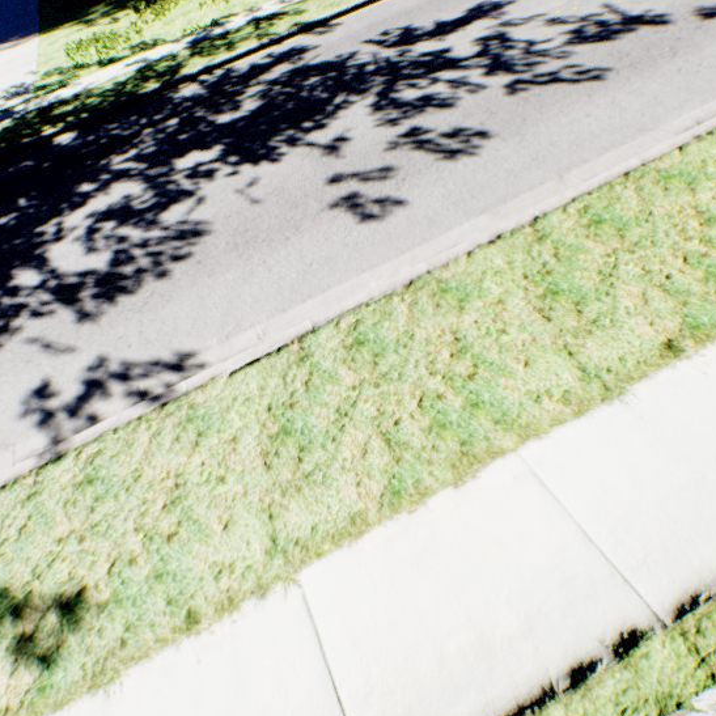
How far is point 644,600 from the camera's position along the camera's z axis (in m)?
2.48

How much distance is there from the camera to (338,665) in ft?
8.24

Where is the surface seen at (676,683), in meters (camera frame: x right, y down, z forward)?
(1.63, 1.67, 2.27)

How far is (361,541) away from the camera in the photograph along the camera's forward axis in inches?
114

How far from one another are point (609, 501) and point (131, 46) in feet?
54.8

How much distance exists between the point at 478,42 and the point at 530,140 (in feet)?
11.7

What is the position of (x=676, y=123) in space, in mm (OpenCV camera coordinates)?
(3780, -2802, 5191)

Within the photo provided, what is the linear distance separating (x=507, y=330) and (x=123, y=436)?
358 centimetres

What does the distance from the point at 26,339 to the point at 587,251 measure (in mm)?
6400

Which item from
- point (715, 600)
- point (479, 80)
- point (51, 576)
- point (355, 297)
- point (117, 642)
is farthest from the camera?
point (479, 80)

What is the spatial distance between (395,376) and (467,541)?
139 centimetres

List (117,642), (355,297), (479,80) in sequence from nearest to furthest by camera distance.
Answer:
(117,642) → (355,297) → (479,80)

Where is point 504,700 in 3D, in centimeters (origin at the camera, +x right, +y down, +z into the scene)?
(78, 184, 231)

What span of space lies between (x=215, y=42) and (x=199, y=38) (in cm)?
99

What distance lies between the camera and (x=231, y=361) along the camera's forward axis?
4049 millimetres

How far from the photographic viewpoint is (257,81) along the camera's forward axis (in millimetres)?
8630

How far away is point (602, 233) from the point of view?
13.7 ft

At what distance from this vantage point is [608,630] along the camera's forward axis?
242cm

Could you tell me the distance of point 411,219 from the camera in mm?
5029

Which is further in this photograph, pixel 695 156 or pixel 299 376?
pixel 695 156

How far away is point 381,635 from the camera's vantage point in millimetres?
2567

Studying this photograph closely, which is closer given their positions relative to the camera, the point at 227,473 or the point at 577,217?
the point at 227,473

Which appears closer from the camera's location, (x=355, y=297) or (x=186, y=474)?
(x=186, y=474)
